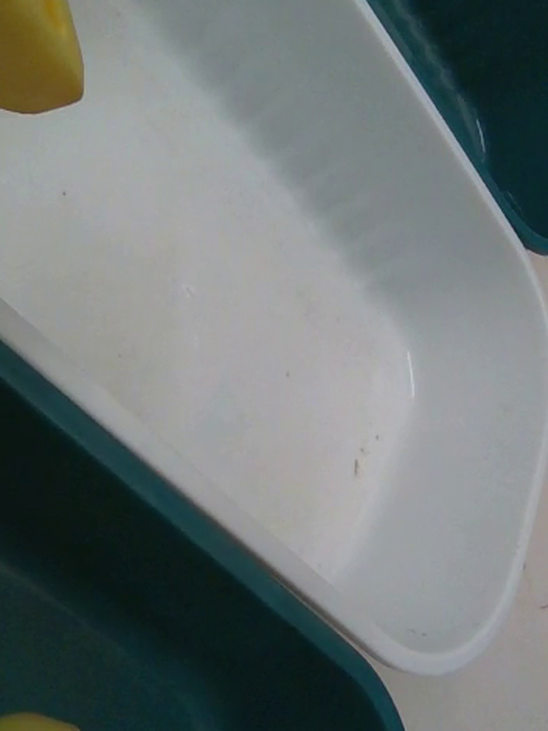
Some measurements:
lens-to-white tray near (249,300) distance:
224mm
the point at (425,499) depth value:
226mm
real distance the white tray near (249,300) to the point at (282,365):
27mm
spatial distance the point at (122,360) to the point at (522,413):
146mm
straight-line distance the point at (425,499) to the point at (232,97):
163mm
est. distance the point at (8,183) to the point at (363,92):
119mm
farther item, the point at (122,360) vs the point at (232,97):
The point at (232,97)
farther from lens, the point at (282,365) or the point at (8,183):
The point at (282,365)
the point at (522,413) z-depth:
227mm
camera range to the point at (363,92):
212mm
